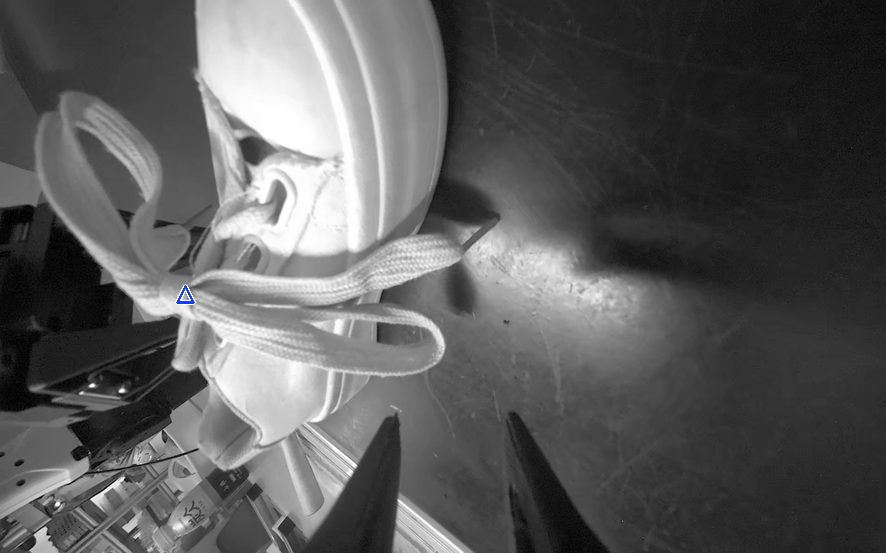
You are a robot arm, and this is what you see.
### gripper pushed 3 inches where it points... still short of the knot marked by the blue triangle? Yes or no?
No

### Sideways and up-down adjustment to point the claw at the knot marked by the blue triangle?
3.5 inches to the left, then 1.1 inches up

